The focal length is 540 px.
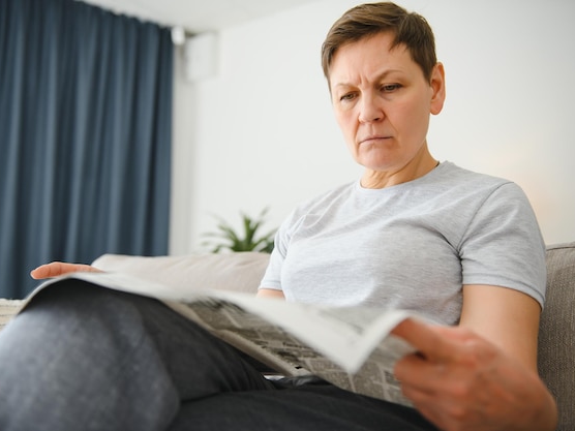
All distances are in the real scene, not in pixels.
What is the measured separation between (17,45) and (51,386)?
335cm

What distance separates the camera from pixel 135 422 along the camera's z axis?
492 millimetres

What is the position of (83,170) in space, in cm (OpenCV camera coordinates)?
(-133, -30, 351)

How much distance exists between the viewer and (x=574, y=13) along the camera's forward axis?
2587 millimetres

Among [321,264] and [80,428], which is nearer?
[80,428]

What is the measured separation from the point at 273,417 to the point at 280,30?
11.0 feet

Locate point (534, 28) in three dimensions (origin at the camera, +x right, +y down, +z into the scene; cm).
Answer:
(121, -92, 266)

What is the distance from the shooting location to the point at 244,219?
3.27 meters

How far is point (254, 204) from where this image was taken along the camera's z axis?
3664 mm

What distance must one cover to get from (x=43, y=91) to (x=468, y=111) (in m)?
2.54

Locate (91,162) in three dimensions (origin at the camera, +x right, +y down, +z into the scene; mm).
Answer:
(-1296, -349, 3566)

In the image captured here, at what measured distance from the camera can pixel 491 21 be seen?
9.13 ft

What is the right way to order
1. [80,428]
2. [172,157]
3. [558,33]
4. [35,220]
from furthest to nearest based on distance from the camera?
[172,157] > [35,220] > [558,33] > [80,428]

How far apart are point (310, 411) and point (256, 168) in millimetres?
3136

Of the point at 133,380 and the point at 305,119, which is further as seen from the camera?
the point at 305,119

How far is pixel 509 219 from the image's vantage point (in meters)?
0.80

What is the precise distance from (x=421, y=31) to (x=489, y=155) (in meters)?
1.90

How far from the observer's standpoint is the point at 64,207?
11.4 ft

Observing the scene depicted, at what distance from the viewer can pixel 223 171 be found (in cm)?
388

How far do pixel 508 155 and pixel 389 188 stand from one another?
1898 mm

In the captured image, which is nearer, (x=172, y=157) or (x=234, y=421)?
(x=234, y=421)

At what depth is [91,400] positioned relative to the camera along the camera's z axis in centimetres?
48

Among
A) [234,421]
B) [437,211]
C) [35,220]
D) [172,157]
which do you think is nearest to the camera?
[234,421]
